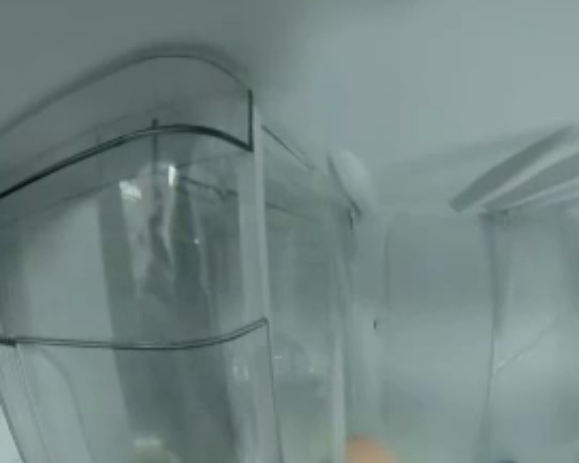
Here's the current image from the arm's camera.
[request] Determine whether the spot at (334, 75) is positioned farther from the camera than the spot at (409, 310).
[reply] No.
[request] what depth is the spot at (537, 323) at
[reply] About 30.0 centimetres.
[request] Between the spot at (263, 67) and the spot at (503, 229), which is nearer the lens?
[reply] The spot at (263, 67).
[request] Give the depth of the spot at (426, 135) relative to the camera.
[reply] About 13.7 centimetres.
[request] Could you estimate how far the spot at (562, 114) is from the camera?
[reply] About 9.6 centimetres.
